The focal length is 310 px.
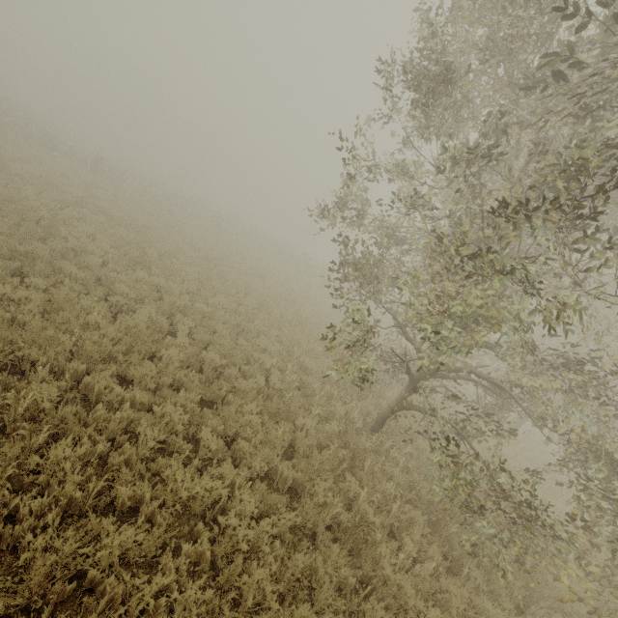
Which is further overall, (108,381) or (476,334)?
(108,381)

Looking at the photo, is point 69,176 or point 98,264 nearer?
point 98,264

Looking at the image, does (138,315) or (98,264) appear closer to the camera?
(138,315)

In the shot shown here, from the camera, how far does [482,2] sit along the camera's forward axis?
6.05 metres

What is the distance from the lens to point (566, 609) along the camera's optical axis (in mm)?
6020

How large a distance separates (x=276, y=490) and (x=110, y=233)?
42.5 feet

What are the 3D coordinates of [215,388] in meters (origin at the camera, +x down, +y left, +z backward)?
(1.82, 2.13, -7.05)

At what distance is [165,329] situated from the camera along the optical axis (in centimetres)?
850

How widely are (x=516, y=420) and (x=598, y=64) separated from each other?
1561cm

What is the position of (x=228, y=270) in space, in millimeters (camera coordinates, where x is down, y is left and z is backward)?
(-2278, 4815, -18453)

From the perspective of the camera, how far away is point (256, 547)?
4602 millimetres

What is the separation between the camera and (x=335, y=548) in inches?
184

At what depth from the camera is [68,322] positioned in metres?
6.52

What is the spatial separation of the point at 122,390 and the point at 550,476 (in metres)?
15.5

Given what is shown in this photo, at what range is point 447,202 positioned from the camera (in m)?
5.35

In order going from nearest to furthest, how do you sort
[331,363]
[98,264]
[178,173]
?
[98,264]
[331,363]
[178,173]

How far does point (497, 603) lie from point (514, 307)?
18.7 ft

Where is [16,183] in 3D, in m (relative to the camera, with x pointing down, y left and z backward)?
(-5.27, 12.32, -13.03)

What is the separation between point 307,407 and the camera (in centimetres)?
844

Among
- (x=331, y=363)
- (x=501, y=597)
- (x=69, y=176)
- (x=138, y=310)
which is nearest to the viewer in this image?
(x=501, y=597)

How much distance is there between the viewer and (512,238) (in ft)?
11.9

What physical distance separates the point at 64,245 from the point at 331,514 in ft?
37.0

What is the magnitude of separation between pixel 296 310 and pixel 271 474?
1176 centimetres
